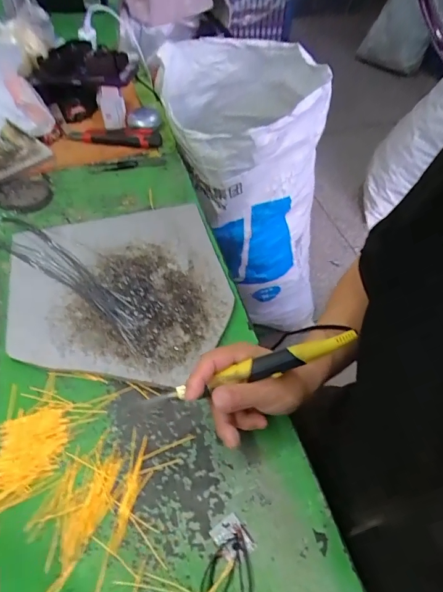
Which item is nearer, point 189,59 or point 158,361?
point 158,361

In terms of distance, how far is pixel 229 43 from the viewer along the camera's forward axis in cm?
81.8

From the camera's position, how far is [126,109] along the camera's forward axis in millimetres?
691

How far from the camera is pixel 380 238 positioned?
0.427 metres

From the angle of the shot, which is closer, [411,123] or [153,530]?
[153,530]

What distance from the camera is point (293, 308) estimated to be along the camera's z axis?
1212 mm

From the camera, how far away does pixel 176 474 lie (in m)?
0.359

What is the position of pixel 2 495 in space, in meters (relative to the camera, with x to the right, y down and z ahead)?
(-0.191, 0.174, 0.346)

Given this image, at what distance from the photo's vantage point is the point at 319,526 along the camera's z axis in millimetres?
337

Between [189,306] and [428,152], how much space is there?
51.72 inches

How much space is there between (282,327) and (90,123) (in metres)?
0.815

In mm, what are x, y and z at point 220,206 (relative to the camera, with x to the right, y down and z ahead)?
(-2, -165, 729)

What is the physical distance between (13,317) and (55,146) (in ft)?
1.210

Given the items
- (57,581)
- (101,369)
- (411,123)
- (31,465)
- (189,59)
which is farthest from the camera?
(411,123)

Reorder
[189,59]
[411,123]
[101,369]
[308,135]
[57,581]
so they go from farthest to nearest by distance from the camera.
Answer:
1. [411,123]
2. [189,59]
3. [308,135]
4. [101,369]
5. [57,581]

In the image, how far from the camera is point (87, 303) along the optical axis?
46.9 centimetres

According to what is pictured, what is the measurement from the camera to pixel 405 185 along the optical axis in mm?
1482

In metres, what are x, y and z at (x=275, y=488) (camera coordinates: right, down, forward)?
(0.048, 0.172, 0.355)

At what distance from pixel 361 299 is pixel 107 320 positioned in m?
0.285

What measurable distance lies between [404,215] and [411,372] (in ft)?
0.566

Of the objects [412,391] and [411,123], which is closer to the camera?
[412,391]

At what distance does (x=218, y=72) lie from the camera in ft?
2.802

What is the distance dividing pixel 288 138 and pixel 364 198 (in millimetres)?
1144
